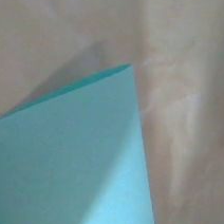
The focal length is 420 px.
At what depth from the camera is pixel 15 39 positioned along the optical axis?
8.3 centimetres

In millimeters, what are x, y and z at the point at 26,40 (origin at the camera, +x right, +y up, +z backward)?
(-17, 14, -84)

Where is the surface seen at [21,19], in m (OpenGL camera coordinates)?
(-0.018, 0.018, -0.083)

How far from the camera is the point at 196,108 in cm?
13.6

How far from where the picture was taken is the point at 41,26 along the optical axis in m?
0.09

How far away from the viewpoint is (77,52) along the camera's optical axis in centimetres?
9.6

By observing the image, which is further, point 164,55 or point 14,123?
point 164,55

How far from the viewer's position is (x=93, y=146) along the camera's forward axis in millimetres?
101

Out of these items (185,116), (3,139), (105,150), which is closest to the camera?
(3,139)

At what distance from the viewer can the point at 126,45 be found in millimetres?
109

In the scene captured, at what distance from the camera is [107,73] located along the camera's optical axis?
10.4 cm

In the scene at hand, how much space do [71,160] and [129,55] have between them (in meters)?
0.03

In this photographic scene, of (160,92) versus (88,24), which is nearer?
(88,24)

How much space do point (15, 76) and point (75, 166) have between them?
1.03 inches

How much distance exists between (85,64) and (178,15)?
0.04 meters

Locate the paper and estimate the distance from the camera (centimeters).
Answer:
(42, 174), 8.9 centimeters

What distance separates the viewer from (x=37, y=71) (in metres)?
0.09
